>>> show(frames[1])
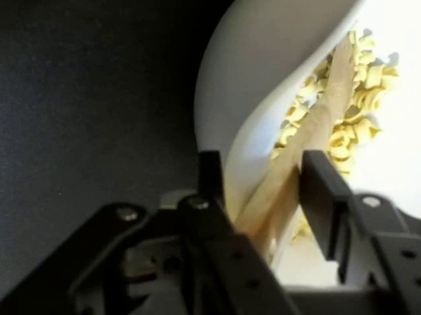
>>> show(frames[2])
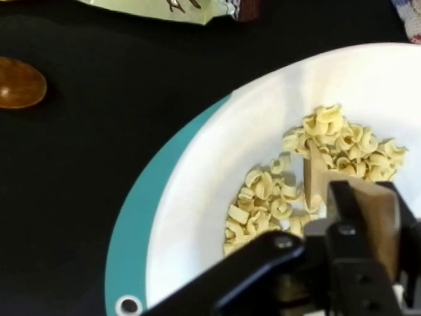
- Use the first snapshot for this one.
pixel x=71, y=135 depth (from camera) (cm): 30
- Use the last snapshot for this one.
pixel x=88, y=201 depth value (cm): 42
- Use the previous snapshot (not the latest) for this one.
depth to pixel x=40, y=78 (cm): 28
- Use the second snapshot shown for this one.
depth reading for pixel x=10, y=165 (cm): 42
